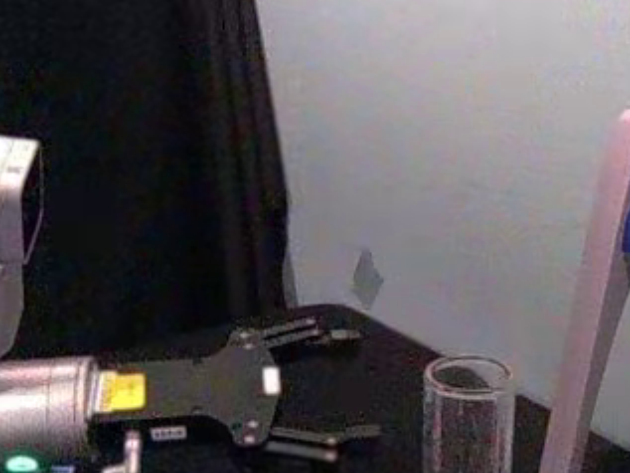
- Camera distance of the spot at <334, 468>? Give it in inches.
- 15.8 inches
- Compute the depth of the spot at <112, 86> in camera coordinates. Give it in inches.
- 38.9 inches
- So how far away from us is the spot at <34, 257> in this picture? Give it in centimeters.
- 97.4 centimeters
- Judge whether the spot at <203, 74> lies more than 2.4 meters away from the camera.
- no
